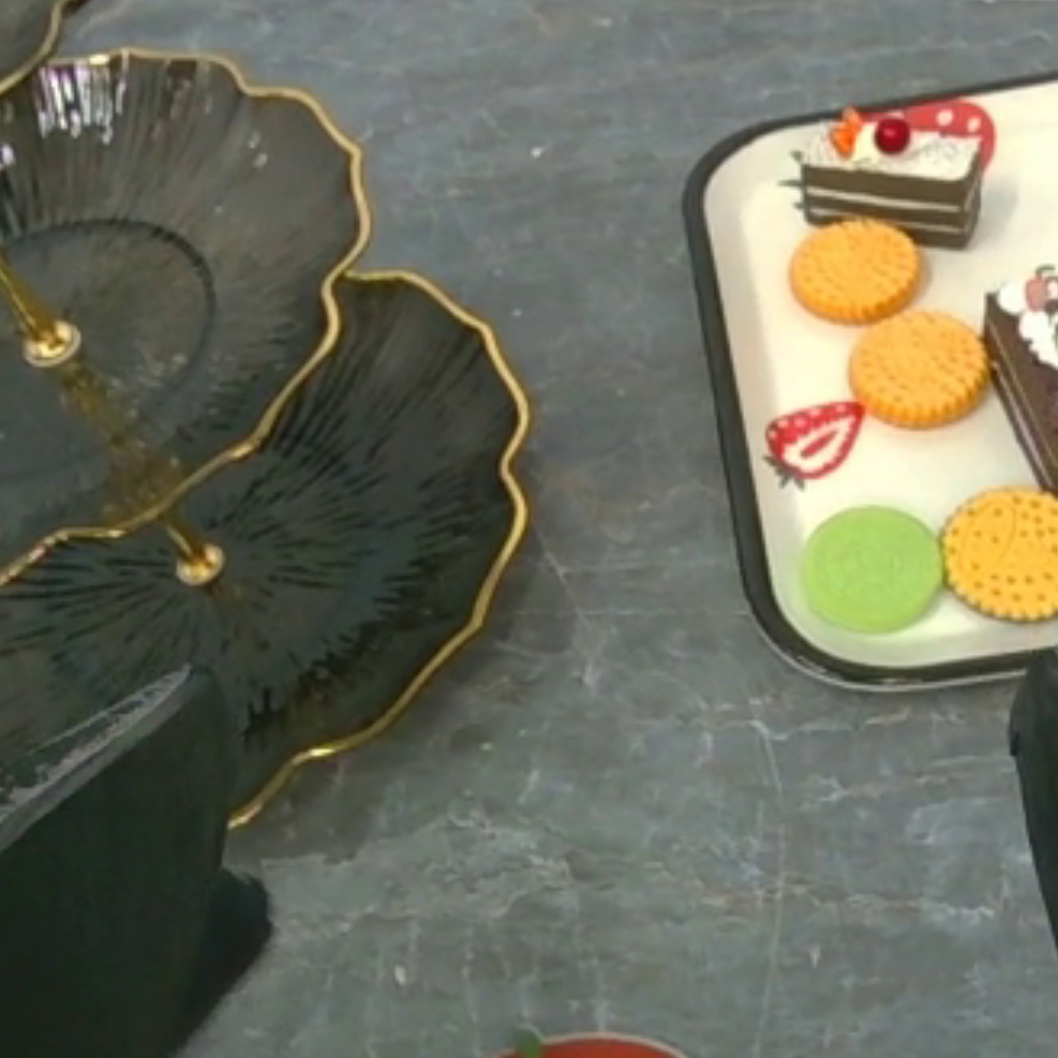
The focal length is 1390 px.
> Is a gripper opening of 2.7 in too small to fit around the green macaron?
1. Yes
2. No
2
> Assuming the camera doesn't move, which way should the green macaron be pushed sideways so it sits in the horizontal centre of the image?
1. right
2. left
2
